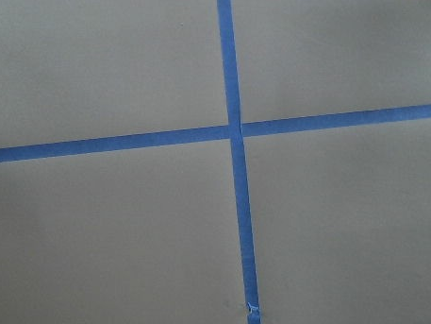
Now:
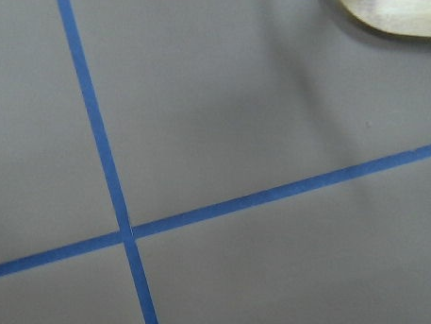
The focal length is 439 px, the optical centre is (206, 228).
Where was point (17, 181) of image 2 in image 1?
[128, 52]
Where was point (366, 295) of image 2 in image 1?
out of view
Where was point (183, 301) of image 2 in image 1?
[282, 211]
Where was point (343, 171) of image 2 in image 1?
out of view
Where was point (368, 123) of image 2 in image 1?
out of view
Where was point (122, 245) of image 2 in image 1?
[228, 140]
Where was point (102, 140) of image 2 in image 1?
[226, 22]
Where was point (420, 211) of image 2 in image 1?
out of view
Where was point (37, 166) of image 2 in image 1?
[151, 39]
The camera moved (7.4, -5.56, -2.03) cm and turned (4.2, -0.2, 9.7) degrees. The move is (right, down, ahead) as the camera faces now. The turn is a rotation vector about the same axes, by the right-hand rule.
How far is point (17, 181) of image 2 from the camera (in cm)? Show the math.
Same point in image 1: (128, 52)
Lens distortion: small
Without the rotation = (128, 52) rotated by (-4.2, 0.2, -9.7) degrees = (106, 103)
Shift in x = 106 - 17 = 89 px
Pixels from centre = 106 - 206 = -100 px
Depth = (focal length · move right - pixels from centre · move ahead) / shift = (439 · 7.4 - (-100) · (-2.03)) / 89 = (3248.6 - 203) / 89 = 3045.6 / 89 = 34.2 cm
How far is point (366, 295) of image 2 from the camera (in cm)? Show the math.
Same point in image 1: out of view, so can't triangulate
Depth ≈ 34.6 cm
